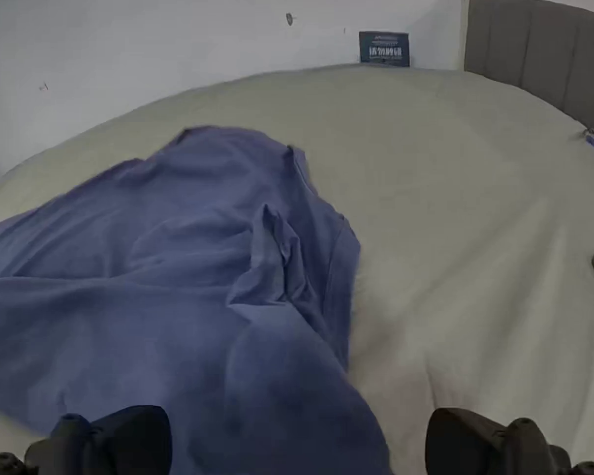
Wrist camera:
**Question:** Are the camera and pixel (494,361) separated by more than 200 millimetres?
1. No 2. Yes
**Answer:** 1. No

**Question:** Taking depth into account, what's the distance between pixel (233,64) and pixel (266,279)?
1. 898 millimetres 2. 254 millimetres 3. 478 millimetres
**Answer:** 1. 898 millimetres

**Question:** What depth does the camera see pixel (535,337) at?
1. 34 millimetres 2. 234 millimetres 3. 65 millimetres 4. 123 millimetres
**Answer:** 4. 123 millimetres

**Question:** Say which is more distant from the camera: pixel (517,116) or pixel (233,64).
1. pixel (233,64) 2. pixel (517,116)
**Answer:** 1. pixel (233,64)

**Question:** Need the closer of pixel (266,279) and pixel (338,36) to the camera.
1. pixel (338,36) 2. pixel (266,279)
**Answer:** 2. pixel (266,279)

